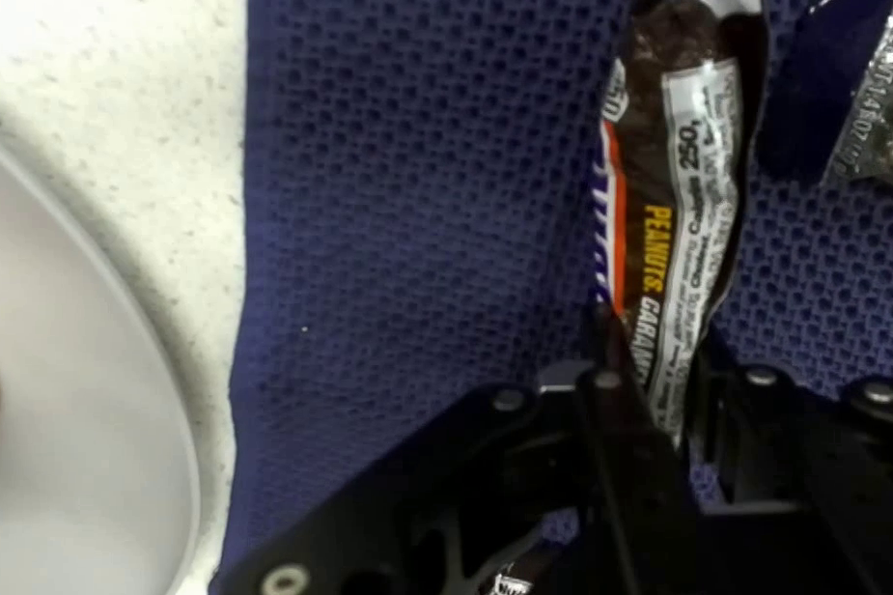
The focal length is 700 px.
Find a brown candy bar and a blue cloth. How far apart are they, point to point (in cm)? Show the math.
Brown candy bar: pixel (680, 196), depth ≈ 13.3 cm
Blue cloth: pixel (415, 176), depth ≈ 17.5 cm
Offset across the image ≈ 5.7 cm
Depth offset = 17.5 − 13.3 = 4.2 cm
Distance = √(offset across the image² + depth offset²) = √(5.7² + 4.2²) = 7.1 cm
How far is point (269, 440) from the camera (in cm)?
21.5
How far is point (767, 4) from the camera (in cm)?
15.1
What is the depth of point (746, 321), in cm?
18.9
